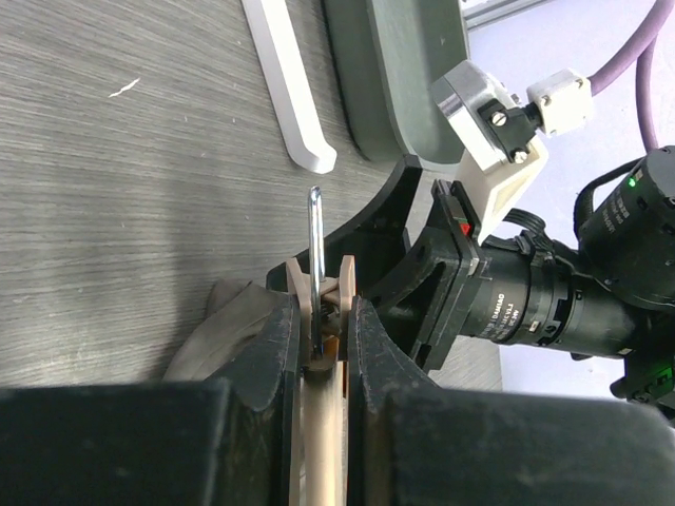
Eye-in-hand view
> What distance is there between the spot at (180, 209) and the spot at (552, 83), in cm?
21.3 cm.
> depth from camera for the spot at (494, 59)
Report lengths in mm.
854 mm.
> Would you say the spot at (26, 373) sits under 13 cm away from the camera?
No.
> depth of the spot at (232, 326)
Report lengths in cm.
27.8 cm.
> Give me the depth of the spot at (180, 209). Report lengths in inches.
11.1 in.
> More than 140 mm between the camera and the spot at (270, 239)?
Yes.
